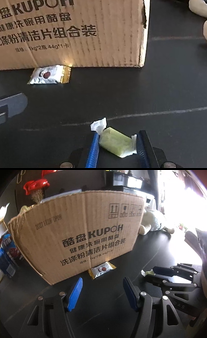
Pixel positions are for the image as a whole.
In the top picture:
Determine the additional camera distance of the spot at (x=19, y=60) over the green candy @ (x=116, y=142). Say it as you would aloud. Seven centimetres
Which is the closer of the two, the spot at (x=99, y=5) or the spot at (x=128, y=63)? The spot at (x=99, y=5)
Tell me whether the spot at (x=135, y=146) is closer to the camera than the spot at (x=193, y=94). Yes
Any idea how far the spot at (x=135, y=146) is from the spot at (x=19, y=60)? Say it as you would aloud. Seventeen centimetres
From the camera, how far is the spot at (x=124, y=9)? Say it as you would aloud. Thirteen centimetres
